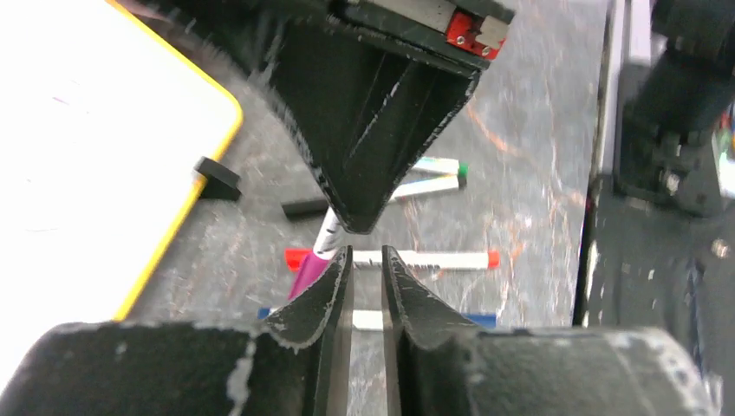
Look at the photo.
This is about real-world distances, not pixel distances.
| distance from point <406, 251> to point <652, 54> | 39.1 cm |
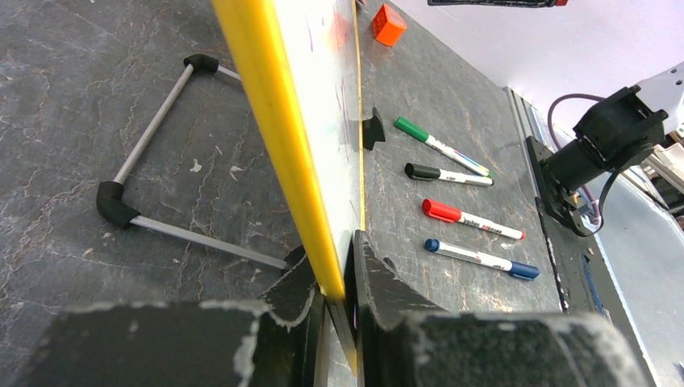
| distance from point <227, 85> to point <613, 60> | 77.6 cm |
